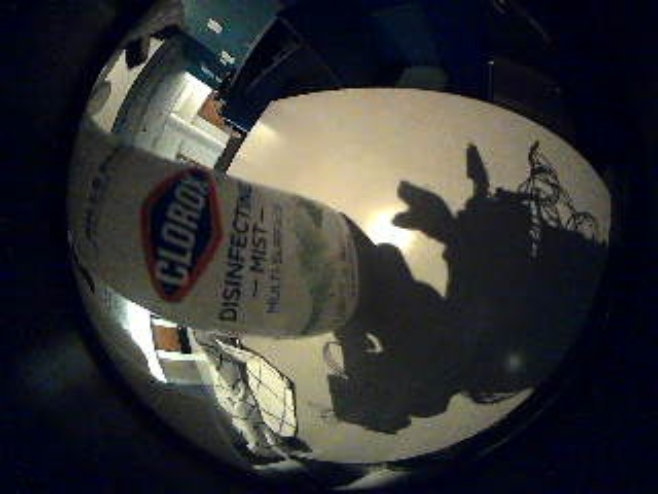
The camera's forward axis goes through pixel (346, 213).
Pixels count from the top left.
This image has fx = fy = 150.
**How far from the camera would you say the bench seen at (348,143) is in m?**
Looks like 0.169 metres.

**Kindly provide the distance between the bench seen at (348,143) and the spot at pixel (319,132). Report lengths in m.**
About 0.068 metres, straight-line.

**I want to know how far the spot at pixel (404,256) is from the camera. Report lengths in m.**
About 0.103 metres.

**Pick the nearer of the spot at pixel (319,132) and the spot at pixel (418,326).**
I'd say the spot at pixel (418,326).

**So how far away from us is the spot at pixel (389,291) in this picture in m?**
Approximately 0.099 metres.

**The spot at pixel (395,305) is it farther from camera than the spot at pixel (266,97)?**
no

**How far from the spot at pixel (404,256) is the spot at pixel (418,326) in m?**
Just about 0.050 metres.

